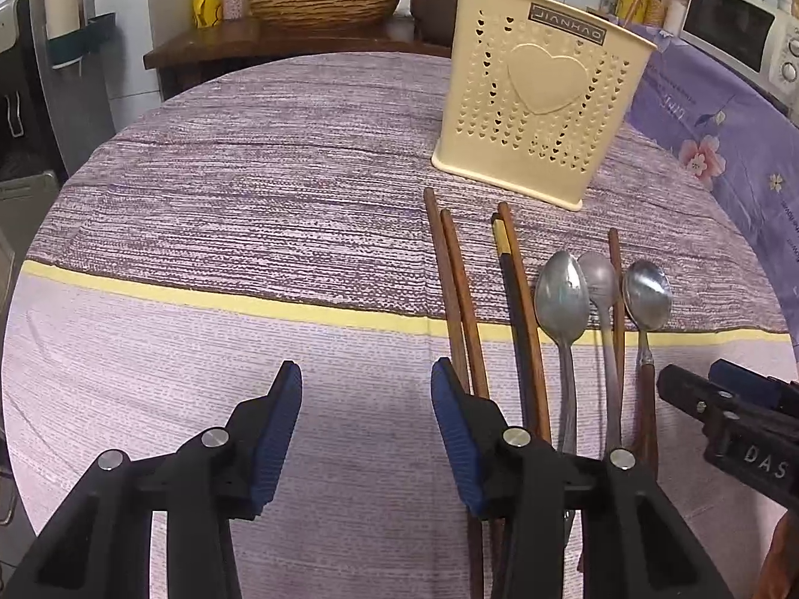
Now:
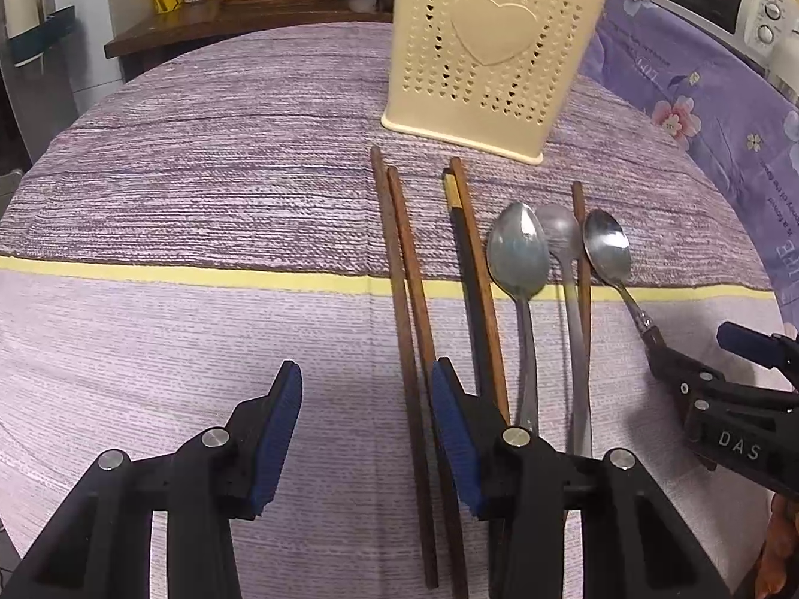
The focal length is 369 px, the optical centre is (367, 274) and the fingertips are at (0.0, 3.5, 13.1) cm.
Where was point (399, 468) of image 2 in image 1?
[453, 498]
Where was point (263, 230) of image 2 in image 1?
[323, 266]
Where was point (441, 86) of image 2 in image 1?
[492, 131]
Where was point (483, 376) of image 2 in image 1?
[529, 415]
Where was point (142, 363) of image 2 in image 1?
[202, 390]
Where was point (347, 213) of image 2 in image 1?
[405, 254]
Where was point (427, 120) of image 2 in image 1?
[477, 164]
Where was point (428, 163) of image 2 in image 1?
[478, 206]
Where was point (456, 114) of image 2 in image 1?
[505, 159]
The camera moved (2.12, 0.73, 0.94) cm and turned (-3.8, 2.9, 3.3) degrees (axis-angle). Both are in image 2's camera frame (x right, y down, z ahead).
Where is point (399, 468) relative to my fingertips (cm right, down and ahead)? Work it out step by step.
Match in image 1: (453, 498)
Lens distortion: too large to triangulate
Depth ~ 12.4 cm
Right of the camera ~ 1.2 cm
Down from the camera ~ 7.2 cm
From the fingertips = (right, down, depth) - fingertips = (1.2, 7.2, 12.4) - (0.0, 3.5, 13.1) = (1.2, 3.7, -0.7) cm
Would closing now pinch that exact spot? no
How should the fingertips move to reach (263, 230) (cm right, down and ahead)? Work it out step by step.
Match in image 1: (323, 266)
Lens distortion: too large to triangulate
Depth ~ 19.4 cm
Right of the camera ~ -5.7 cm
Down from the camera ~ -2.4 cm
From the fingertips = (right, down, depth) - fingertips = (-5.7, -2.4, 19.4) - (0.0, 3.5, 13.1) = (-5.7, -5.9, 6.3) cm
Would closing now pinch that exact spot? no
